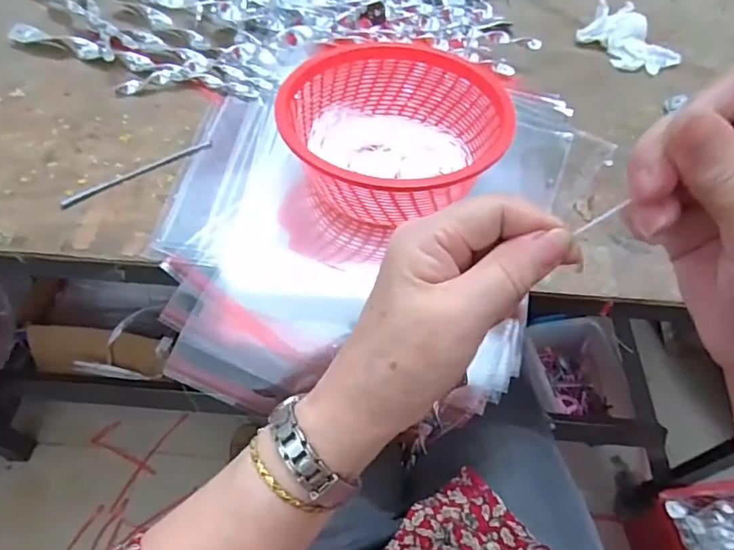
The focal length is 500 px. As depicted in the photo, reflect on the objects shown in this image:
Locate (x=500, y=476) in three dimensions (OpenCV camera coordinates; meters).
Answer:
(0.112, 0.169, 0.422)

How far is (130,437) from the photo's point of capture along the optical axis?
106.8 centimetres

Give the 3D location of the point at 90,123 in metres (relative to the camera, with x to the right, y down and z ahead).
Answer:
(-0.271, -0.148, 0.493)

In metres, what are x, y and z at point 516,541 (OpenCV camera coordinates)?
(0.114, 0.203, 0.382)

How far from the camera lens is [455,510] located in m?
0.411

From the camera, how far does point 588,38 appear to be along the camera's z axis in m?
0.619

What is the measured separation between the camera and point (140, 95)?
20.60 inches

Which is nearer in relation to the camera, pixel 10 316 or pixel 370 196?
pixel 370 196

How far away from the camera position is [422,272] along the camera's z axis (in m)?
0.204

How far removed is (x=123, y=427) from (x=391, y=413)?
3.407ft

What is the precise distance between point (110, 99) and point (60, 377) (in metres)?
0.708

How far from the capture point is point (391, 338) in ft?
0.658

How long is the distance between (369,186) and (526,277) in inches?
7.40

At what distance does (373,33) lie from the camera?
570 millimetres

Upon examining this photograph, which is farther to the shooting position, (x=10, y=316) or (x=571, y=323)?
(x=571, y=323)

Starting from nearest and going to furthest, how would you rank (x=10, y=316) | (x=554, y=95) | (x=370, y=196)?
(x=370, y=196) < (x=554, y=95) < (x=10, y=316)

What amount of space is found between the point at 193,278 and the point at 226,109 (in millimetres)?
216

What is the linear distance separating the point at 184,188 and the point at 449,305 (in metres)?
0.328

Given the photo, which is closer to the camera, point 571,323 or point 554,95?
point 554,95

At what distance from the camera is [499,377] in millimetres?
383

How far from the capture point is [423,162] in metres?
0.464

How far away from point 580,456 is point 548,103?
94.2 cm

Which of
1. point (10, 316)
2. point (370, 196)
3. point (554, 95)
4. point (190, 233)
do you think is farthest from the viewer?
point (10, 316)
